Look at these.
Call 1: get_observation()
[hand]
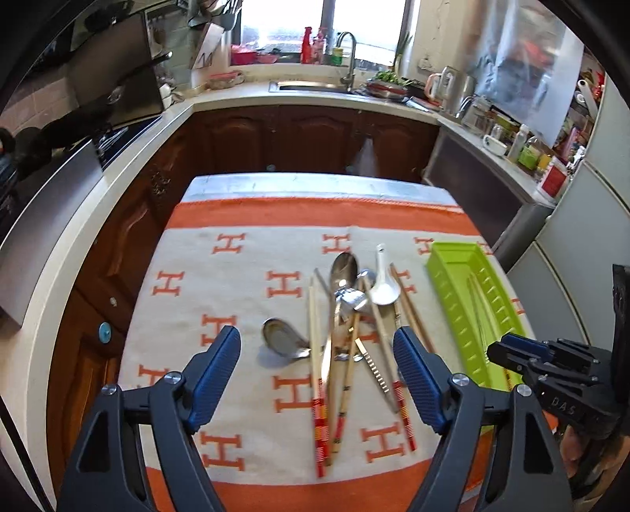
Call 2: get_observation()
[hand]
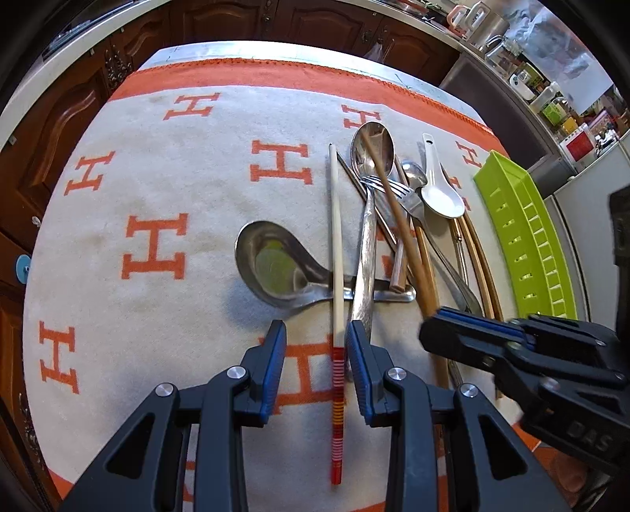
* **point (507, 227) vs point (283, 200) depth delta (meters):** 0.041
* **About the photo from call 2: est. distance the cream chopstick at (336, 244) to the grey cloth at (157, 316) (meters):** 0.118
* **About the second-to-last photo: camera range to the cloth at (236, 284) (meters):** 0.325
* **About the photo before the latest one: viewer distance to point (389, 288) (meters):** 0.335
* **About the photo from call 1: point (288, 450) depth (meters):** 0.198
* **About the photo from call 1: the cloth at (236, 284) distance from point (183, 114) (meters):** 0.698
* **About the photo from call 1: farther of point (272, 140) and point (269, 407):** point (272, 140)
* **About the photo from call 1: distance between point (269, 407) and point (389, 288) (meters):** 0.225
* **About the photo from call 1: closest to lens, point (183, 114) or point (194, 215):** point (194, 215)
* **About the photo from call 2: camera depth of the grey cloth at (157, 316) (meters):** 0.116
